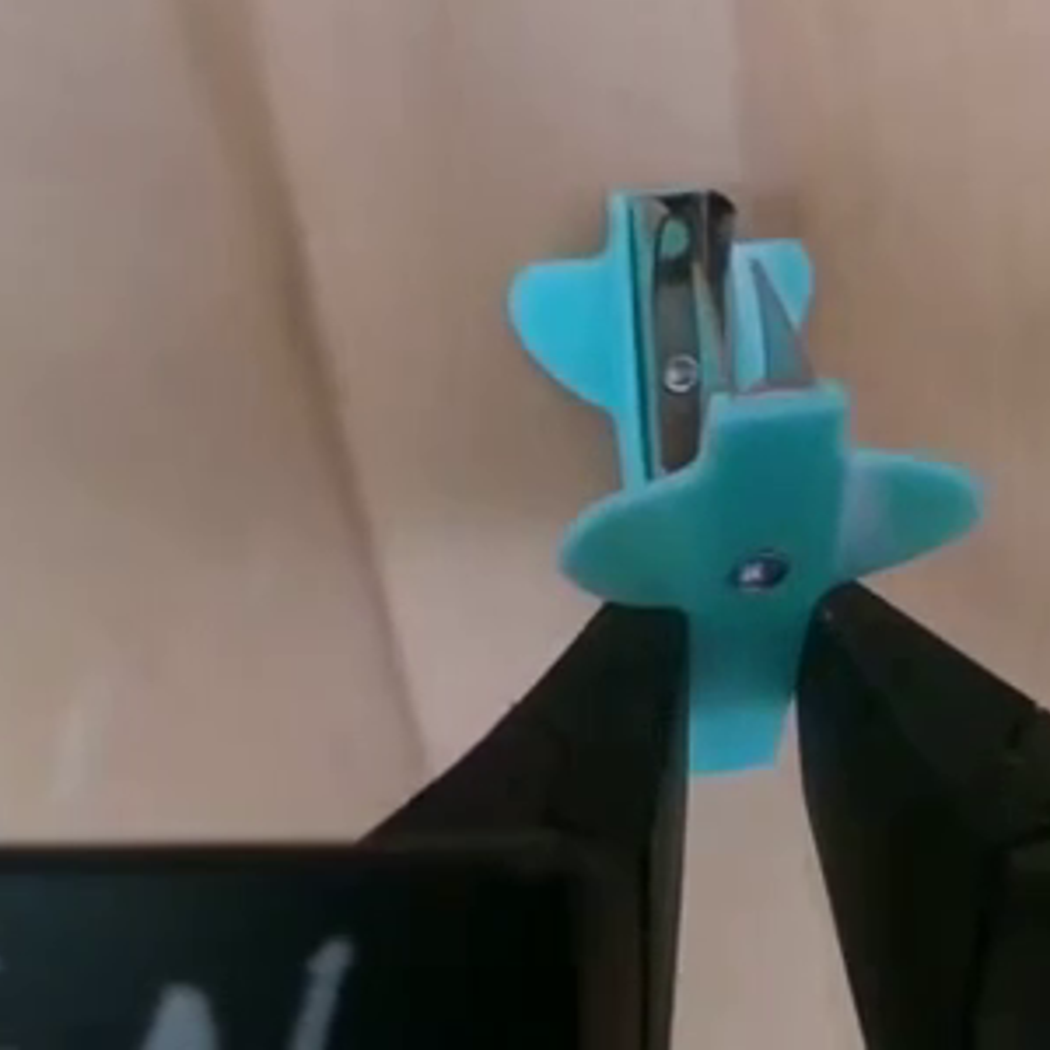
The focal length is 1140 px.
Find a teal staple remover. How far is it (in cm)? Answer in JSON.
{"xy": [761, 509], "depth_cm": 8.8}
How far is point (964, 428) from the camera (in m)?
0.141
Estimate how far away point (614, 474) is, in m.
0.129
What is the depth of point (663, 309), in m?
0.111
